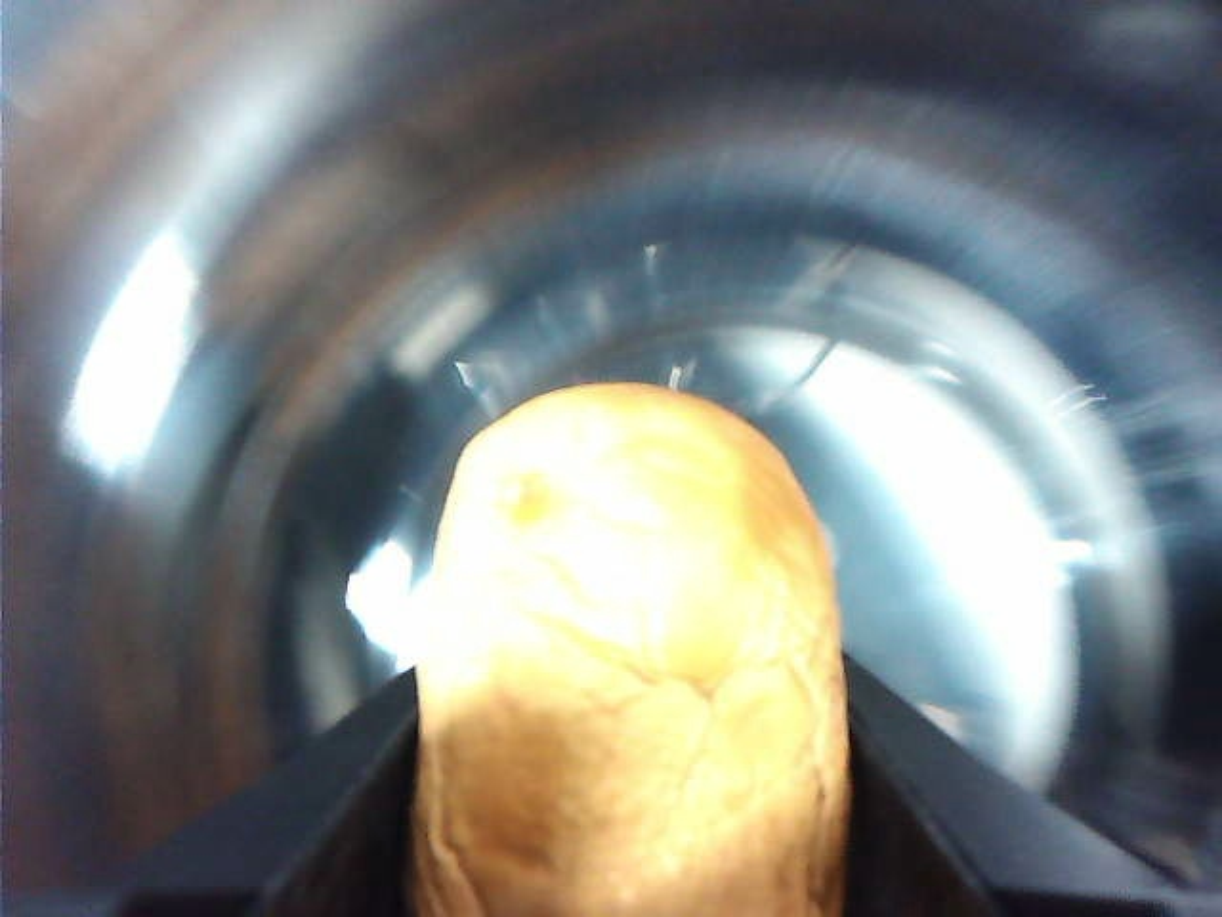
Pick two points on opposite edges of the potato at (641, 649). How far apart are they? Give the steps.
Real size: about 4.6 cm
Edges: (417, 649), (841, 649)
Apparent size = 841 - 417 = 424 px
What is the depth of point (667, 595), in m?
0.08
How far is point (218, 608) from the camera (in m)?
0.16
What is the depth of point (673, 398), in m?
0.10
